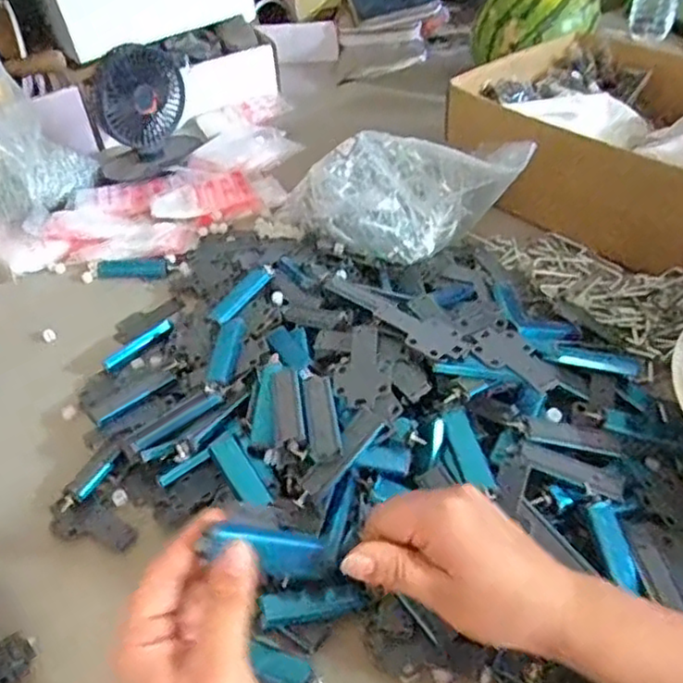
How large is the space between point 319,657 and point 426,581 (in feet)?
0.400

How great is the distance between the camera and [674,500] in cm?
47.9

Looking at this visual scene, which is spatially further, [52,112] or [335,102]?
[335,102]

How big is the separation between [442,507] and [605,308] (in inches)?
14.19

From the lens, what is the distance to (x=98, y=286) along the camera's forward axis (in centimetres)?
73.5

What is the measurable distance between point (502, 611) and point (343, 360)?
235 mm

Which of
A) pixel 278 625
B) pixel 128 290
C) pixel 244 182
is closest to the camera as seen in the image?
pixel 278 625

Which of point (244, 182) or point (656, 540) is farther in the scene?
point (244, 182)

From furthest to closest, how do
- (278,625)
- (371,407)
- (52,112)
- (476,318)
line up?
(52,112) > (476,318) > (371,407) > (278,625)

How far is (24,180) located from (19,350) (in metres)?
0.240

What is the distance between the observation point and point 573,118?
2.637 ft

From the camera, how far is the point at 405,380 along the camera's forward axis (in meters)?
0.513

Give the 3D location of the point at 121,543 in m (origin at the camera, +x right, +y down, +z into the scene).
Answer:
(-0.161, 0.148, 0.495)

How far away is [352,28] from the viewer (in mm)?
1195

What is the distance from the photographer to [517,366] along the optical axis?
1.671 ft

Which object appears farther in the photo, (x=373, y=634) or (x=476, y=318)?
(x=476, y=318)

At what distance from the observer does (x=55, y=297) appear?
2.371ft

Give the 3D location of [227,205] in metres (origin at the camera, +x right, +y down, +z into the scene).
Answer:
(-0.136, -0.162, 0.804)

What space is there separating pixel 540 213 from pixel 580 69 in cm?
25.0

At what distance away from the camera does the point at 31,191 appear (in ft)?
2.622

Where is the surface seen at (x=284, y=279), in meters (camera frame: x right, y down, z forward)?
(-0.055, -0.059, 0.650)

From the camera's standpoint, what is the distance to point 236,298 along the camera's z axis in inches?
25.06

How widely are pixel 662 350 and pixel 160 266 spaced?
51.3 centimetres
